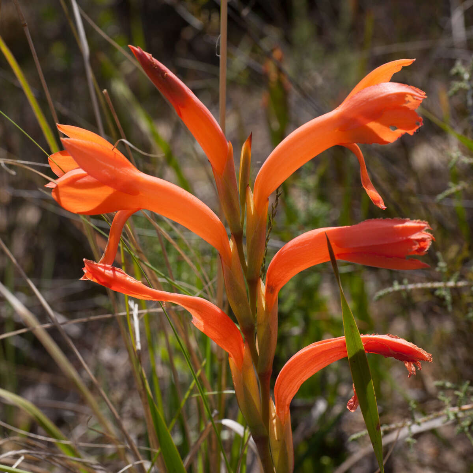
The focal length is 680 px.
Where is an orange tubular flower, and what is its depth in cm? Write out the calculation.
Location: (200, 132)
Opposite edges: (133, 45), (241, 231)
Apparent size = √((241 - 133)² + (231 - 45)²) = 215 px
True size ≈ 5.8 cm
Depth = focal length × true size / apparent size = 680 × 5.8 / 215 = 18.3 cm
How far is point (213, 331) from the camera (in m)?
0.185
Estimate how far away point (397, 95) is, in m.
0.169
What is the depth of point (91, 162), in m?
0.167
